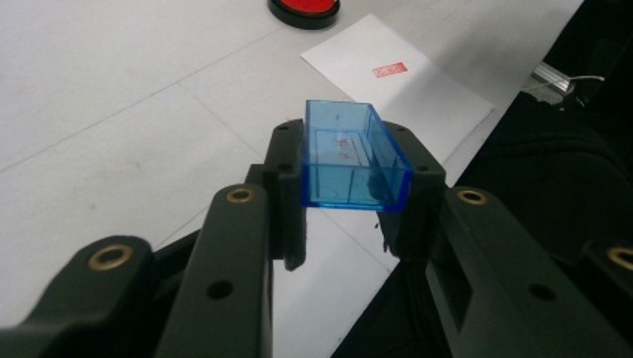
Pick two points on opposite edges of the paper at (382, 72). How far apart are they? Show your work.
True size ≈ 14.8 cm
Endpoints: (335, 36), (466, 135)
Apparent size = √((466 − 335)² + (135 − 36)²) = 164 px
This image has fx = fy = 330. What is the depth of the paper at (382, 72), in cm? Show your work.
Distance = focal length × true size ÷ apparent size = 330 × 14.8 ÷ 164 = 29.8 cm
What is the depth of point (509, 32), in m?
0.37
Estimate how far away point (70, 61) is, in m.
0.23
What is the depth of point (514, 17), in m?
0.39
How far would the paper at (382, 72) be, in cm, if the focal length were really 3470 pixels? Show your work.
Distance = focal length × true size ÷ apparent size = 3470 × 14.8 ÷ 164 = 313.1 cm
